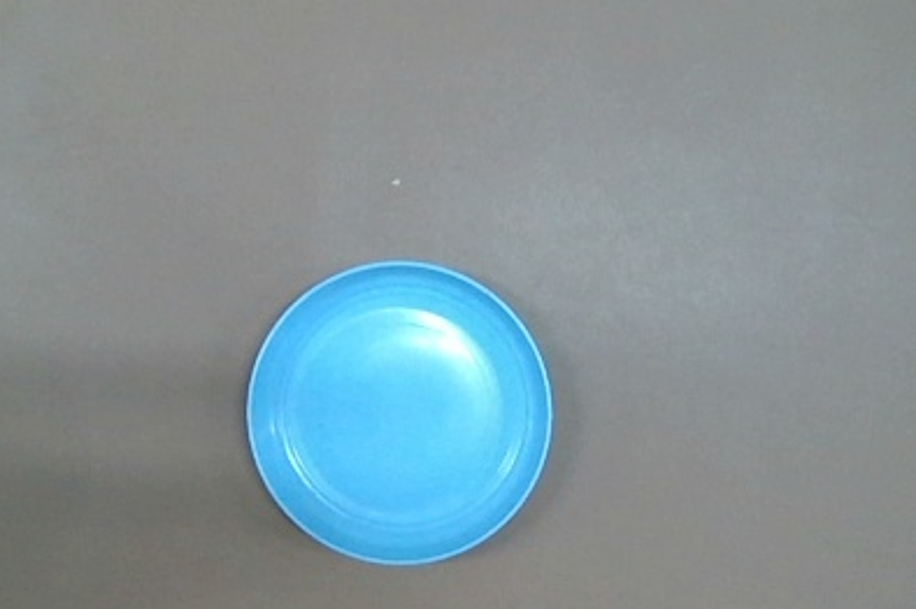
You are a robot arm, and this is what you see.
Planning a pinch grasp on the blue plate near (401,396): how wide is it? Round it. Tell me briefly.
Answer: The true width of the blue plate near (401,396) is 20 centimeters.
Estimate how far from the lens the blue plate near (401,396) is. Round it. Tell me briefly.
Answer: From where the picture was taken, the blue plate near (401,396) is about 60 centimeters away.
